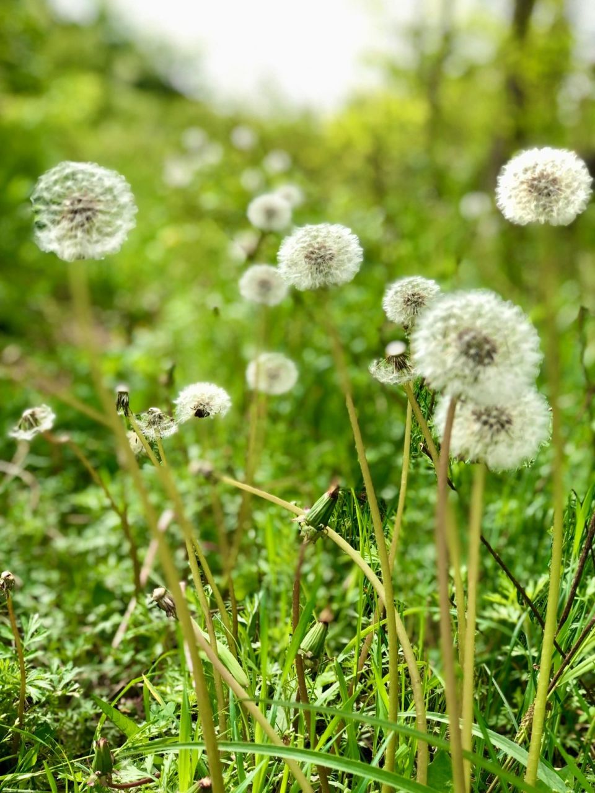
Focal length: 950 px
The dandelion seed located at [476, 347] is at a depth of 32.1 centimeters.
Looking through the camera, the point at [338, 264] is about 38.2 centimeters away.
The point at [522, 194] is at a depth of 37.3 centimeters.
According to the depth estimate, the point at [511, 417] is 33.9 centimeters from the camera.
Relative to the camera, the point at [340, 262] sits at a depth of 38.3 centimeters.
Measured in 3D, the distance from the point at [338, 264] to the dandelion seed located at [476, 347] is 8.4 centimeters.
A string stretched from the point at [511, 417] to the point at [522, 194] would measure 9.4 centimeters.
